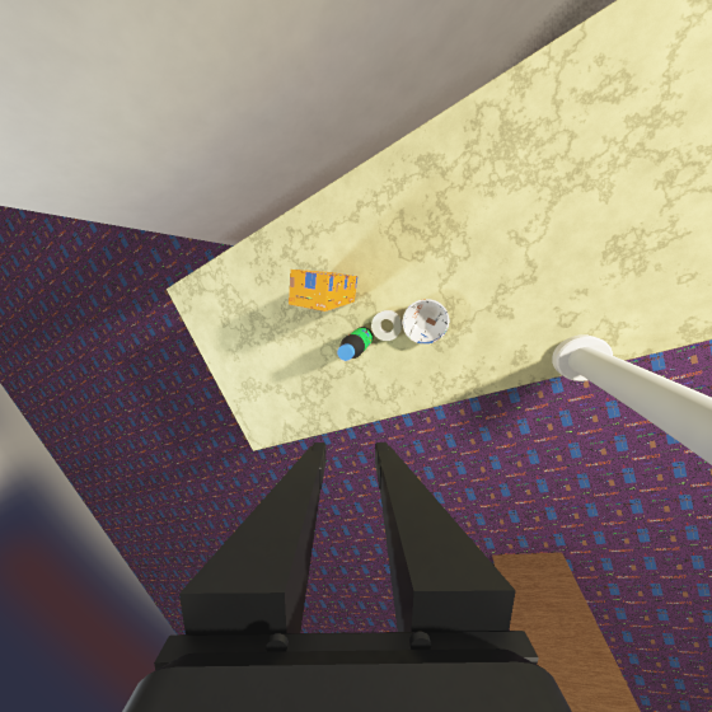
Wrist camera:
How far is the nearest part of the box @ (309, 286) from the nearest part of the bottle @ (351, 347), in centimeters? 6.0
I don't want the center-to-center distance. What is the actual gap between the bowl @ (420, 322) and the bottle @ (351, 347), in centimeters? 7.8
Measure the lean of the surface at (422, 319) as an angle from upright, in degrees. 88
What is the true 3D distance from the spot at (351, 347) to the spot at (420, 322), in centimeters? 18.4
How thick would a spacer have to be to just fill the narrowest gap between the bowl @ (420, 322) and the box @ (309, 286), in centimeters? 12.0
